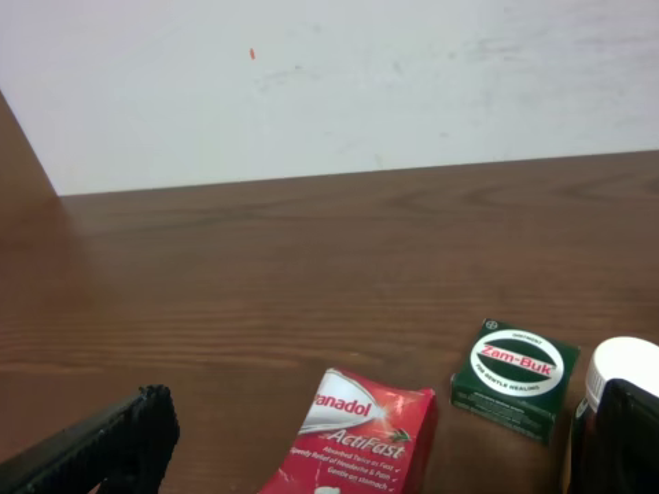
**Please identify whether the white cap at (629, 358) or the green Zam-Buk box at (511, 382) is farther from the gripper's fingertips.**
The green Zam-Buk box.

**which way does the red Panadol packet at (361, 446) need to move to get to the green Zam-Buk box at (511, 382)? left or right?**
Right.

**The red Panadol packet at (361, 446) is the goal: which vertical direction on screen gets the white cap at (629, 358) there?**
Down.

